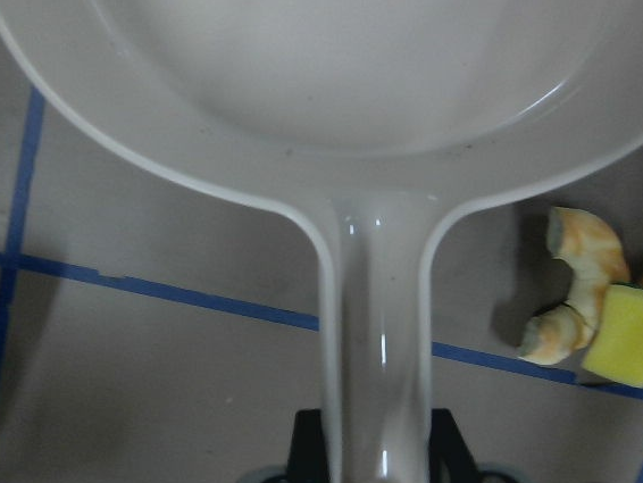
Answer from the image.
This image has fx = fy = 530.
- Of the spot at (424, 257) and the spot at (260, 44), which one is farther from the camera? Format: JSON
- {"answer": "spot at (260, 44)"}
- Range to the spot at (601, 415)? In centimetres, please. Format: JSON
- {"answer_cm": 38.5}
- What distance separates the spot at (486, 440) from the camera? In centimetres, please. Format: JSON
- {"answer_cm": 38.3}
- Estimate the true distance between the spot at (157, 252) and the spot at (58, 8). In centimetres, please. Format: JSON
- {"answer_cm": 20.1}
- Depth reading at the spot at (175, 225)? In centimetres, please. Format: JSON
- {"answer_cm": 34.3}
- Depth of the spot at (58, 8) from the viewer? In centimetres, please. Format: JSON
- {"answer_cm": 16.1}
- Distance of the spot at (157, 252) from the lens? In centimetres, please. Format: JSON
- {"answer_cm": 34.5}
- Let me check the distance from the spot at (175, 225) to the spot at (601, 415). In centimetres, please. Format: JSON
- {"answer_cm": 33.7}
